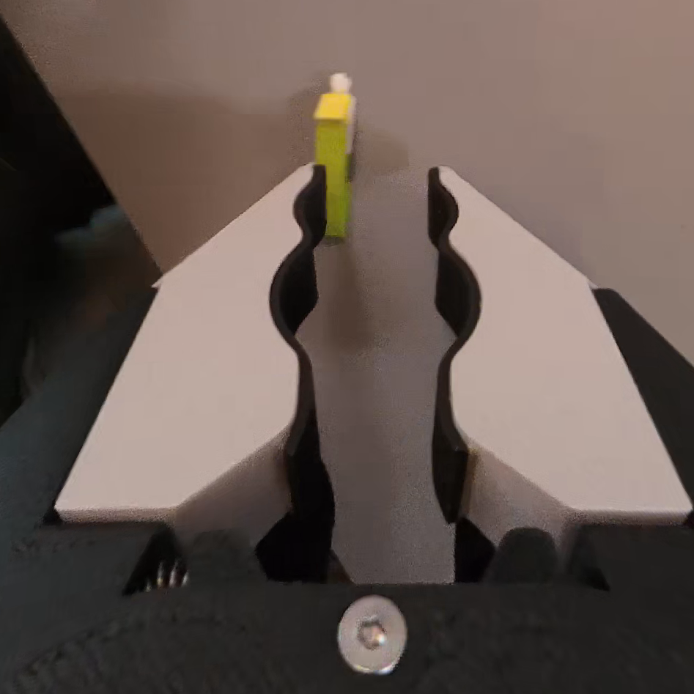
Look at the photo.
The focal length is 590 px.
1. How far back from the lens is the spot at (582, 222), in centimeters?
Around 14.7 centimeters.
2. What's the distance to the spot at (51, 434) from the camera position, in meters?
Around 0.078 meters.
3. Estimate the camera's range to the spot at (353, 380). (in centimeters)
Around 17.9 centimeters.
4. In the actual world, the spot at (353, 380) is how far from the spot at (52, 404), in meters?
Around 0.106 meters.
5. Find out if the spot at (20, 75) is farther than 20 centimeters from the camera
Yes.
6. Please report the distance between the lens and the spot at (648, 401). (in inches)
Around 3.0 inches.
